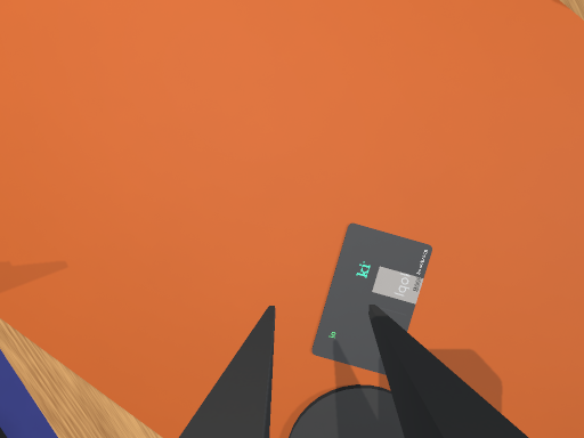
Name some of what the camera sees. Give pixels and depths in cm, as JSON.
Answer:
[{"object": "card", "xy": [363, 283], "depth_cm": 20.6}]

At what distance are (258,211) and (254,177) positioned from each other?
0.069 ft

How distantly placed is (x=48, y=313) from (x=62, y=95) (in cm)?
13.4

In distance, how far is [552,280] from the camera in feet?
0.68

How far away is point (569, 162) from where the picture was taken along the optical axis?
20.4 centimetres

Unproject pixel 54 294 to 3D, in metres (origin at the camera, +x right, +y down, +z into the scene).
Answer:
(-0.148, 0.047, 0.207)

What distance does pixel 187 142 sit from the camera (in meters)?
0.20

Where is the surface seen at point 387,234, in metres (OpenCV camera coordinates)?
(0.058, 0.009, 0.205)

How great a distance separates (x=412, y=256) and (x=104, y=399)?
0.21 meters

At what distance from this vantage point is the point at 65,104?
0.662ft

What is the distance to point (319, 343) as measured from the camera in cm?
20.8

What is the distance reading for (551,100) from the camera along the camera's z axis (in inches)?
7.95

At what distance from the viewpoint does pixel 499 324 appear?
20.9 centimetres

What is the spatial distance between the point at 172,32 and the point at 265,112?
7.2 cm

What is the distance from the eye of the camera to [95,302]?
8.17 inches
